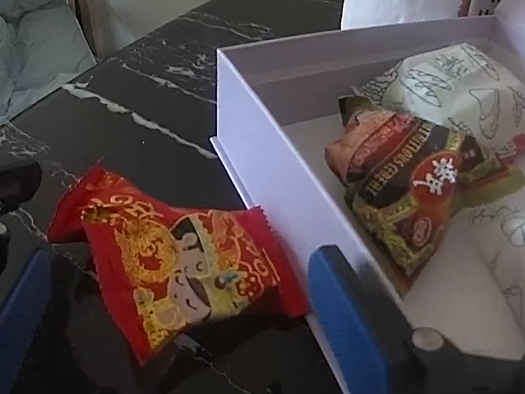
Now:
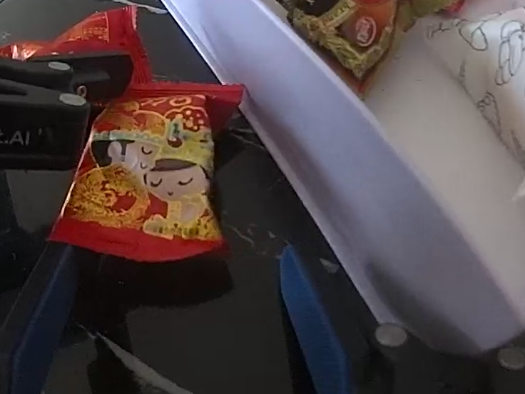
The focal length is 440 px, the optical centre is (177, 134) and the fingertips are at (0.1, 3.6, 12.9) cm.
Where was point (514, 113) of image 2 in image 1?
out of view
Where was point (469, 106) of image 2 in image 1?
[496, 293]
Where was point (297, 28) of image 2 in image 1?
[356, 214]
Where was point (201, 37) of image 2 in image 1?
[251, 194]
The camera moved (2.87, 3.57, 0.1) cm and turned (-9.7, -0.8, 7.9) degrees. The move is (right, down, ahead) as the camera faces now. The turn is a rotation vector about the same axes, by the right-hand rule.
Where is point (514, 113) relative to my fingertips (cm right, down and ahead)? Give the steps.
Same point in image 1: out of view, so can't triangulate
Depth by eye ≈ 11.9 cm
Right of the camera ≈ 11.7 cm
Down from the camera ≈ -0.7 cm
From the fingertips = (right, down, depth) - fingertips = (11.7, -0.7, 11.9) - (0.1, 3.6, 12.9) = (11.6, -4.3, -1.0) cm
Between the fingers? no
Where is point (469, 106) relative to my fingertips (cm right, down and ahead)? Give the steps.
Same point in image 1: (496, 293)
Lens distortion: too large to triangulate
Depth by eye ≈ 15.3 cm
Right of the camera ≈ 12.1 cm
Down from the camera ≈ -1.2 cm
From the fingertips = (right, down, depth) - fingertips = (12.1, -1.2, 15.3) - (0.1, 3.6, 12.9) = (12.0, -4.8, 2.4) cm
Between the fingers? no
